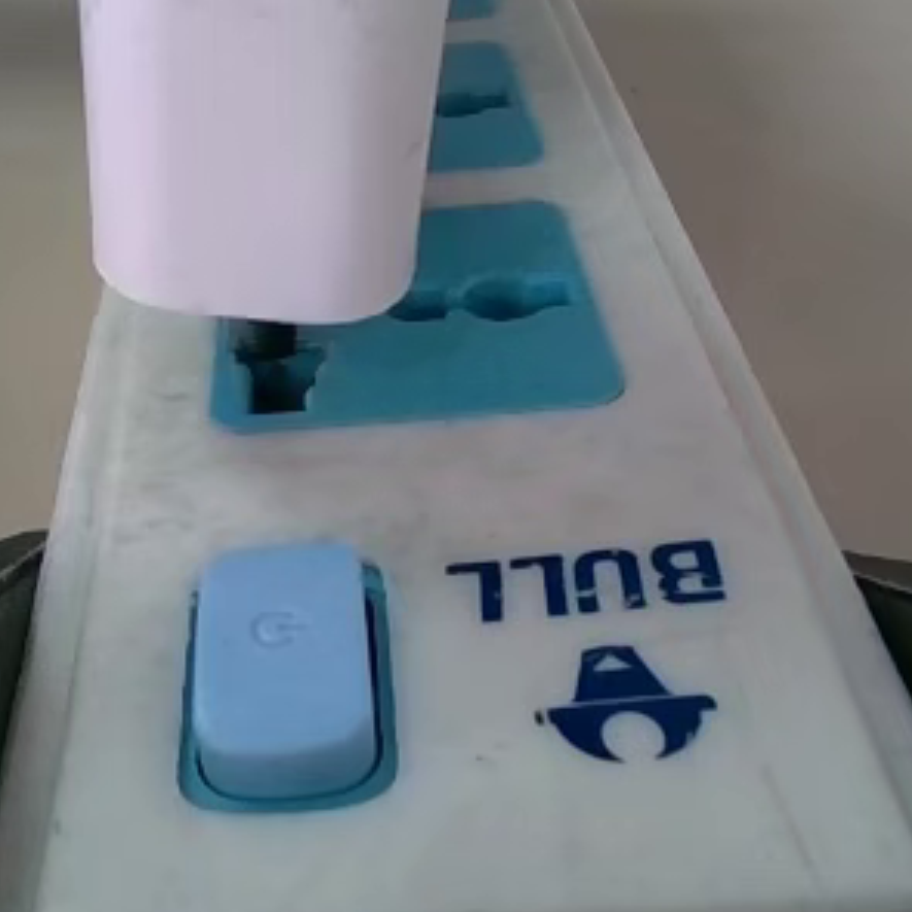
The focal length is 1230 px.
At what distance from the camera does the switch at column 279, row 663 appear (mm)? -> 71 millimetres
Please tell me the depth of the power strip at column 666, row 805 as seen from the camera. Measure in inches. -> 2.6 inches
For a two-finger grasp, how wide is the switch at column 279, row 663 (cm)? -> 1.0 centimetres
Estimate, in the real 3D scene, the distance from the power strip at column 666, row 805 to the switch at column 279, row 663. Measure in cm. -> 2.3 centimetres
